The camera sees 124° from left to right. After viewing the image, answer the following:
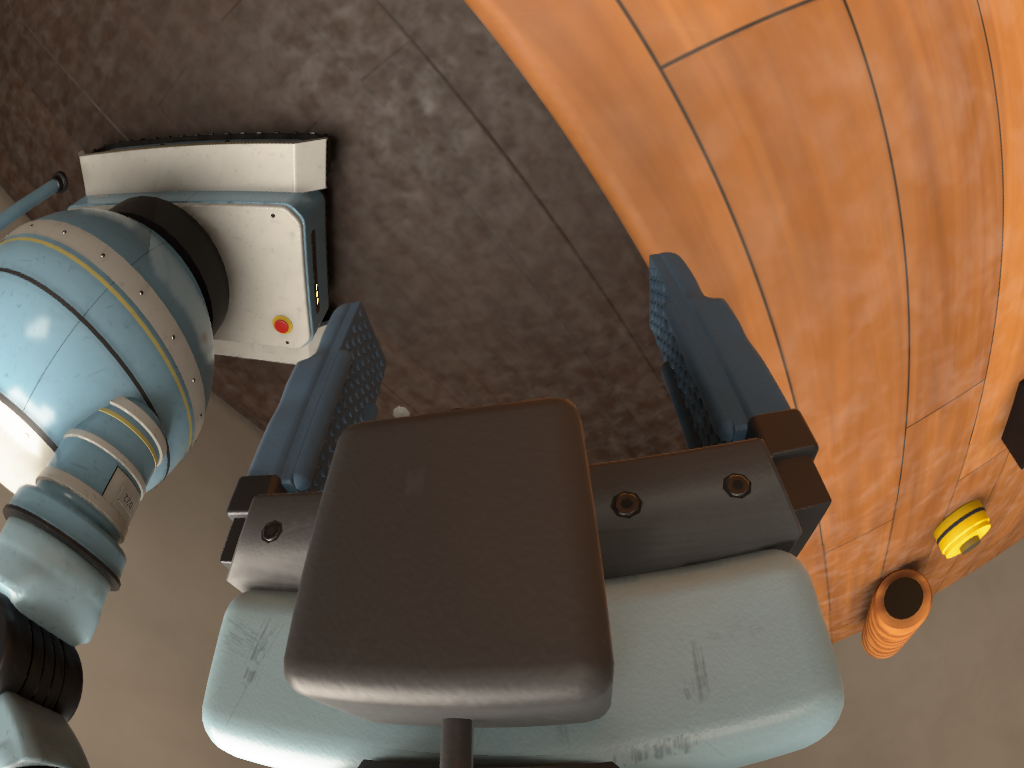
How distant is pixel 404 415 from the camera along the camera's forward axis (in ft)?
0.203

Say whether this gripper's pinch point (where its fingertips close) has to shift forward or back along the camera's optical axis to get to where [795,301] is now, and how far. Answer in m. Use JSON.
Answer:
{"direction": "forward", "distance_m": 0.073}

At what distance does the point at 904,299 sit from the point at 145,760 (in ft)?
4.884

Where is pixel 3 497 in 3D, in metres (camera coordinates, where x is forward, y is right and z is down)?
(0.611, -1.173, 0.262)

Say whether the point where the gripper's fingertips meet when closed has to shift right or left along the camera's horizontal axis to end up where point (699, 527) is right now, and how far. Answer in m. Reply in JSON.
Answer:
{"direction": "right", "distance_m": 0.028}

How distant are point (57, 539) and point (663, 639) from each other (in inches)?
23.89

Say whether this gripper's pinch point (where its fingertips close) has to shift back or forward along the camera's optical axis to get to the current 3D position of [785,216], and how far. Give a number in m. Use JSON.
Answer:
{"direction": "forward", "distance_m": 0.040}

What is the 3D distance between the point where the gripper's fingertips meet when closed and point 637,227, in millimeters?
91

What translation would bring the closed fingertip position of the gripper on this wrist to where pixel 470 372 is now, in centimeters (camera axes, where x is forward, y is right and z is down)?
(113.2, -11.2, -0.7)

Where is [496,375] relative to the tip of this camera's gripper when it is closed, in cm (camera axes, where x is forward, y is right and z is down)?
(114.0, -4.1, 0.1)

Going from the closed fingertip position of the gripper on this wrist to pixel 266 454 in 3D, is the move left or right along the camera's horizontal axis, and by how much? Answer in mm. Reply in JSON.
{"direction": "left", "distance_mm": 58}

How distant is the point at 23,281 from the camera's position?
0.376 metres

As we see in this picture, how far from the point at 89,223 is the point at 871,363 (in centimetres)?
93.2

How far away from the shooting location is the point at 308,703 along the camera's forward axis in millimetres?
50

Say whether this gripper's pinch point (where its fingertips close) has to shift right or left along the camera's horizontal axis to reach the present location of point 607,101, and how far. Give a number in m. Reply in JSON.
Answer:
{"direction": "right", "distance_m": 0.040}

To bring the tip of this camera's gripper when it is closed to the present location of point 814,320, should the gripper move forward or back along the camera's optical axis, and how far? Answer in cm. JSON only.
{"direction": "forward", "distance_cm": 8.2}

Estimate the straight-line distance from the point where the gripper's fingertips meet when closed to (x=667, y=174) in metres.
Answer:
0.102

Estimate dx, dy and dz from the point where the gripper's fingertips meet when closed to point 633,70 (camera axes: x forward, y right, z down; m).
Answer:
(0.000, 0.050, -0.101)

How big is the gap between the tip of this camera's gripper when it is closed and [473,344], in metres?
1.075

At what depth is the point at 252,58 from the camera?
70.7 cm
